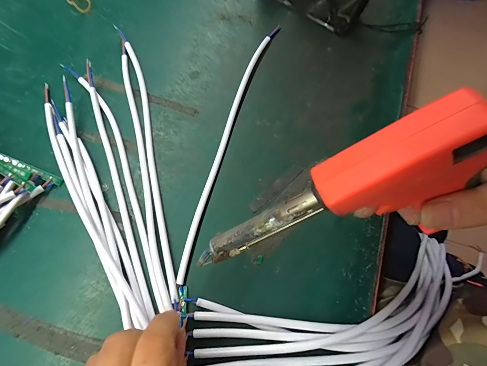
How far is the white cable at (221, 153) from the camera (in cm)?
28.5
